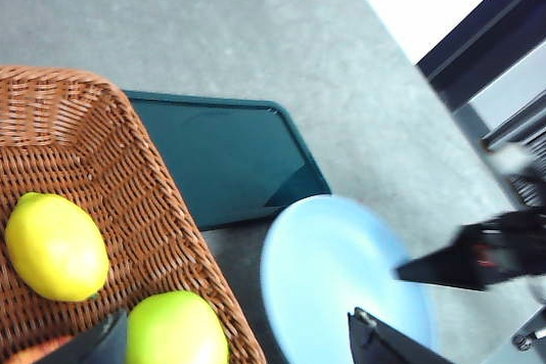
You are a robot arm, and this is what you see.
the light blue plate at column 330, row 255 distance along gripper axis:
33.5 centimetres
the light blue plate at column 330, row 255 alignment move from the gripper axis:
Right 9.6 centimetres, down 12.4 centimetres
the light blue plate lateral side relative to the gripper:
Right
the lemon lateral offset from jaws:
Left 11.6 centimetres
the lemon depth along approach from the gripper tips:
15.5 centimetres
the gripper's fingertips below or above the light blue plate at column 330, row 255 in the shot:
Below
